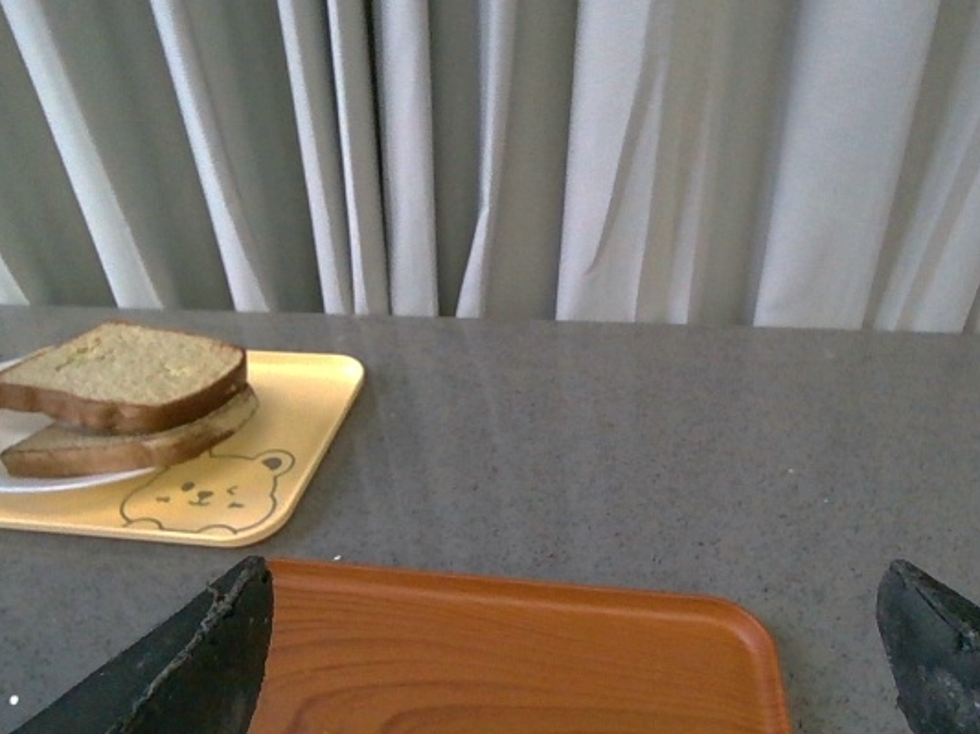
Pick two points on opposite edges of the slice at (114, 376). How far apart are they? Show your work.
True size ~ 15.4 cm
Endpoints: (22, 360), (228, 397)
Size in pixels = sqrt((228 - 22)**2 + (397 - 360)**2) = 209 px
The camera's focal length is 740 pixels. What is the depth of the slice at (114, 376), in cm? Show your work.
Distance from the camera = focal length * true size / size in pixels = 740 * 15.4 / 209 = 54.5 cm
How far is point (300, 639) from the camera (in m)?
0.391
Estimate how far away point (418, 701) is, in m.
0.358
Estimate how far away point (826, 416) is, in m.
0.555
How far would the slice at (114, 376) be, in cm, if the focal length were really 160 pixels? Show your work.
Distance from the camera = focal length * true size / size in pixels = 160 * 15.4 / 209 = 11.8 cm
